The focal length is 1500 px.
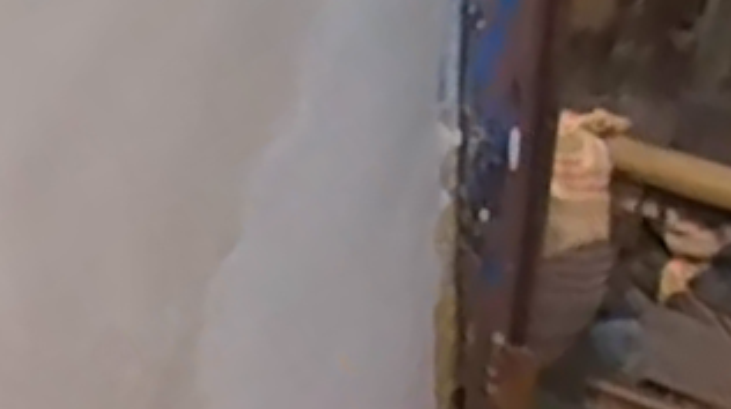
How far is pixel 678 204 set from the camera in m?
2.09

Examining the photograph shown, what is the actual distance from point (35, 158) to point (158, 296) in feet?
0.49

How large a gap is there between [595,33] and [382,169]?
1307 millimetres

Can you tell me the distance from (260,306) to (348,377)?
0.884 feet

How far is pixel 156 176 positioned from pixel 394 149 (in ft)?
1.09

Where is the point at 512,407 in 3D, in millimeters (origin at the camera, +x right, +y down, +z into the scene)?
(117, 163, 1198)

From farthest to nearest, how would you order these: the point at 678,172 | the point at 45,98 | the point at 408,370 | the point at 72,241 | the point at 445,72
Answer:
the point at 678,172
the point at 408,370
the point at 445,72
the point at 72,241
the point at 45,98

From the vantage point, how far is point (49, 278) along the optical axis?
0.55m

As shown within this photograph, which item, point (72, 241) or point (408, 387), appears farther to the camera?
point (408, 387)

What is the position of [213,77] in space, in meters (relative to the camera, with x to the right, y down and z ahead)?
(-0.063, -0.053, 0.627)

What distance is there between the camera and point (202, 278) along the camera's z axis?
0.68m

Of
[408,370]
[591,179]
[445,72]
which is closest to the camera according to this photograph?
[445,72]

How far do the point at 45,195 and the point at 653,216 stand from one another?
1.64 m

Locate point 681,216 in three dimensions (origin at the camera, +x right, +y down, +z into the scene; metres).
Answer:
(0.436, 0.016, 2.078)

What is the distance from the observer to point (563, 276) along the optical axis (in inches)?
69.48

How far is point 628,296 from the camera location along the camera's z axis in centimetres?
200.5

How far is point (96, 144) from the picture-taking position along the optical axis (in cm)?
55.3

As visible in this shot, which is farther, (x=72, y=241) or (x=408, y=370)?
(x=408, y=370)

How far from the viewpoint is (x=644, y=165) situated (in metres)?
2.08

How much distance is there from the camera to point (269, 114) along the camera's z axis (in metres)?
0.70

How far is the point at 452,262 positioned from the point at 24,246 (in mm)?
599

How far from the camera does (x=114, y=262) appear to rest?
60.0cm

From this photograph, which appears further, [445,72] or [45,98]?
[445,72]
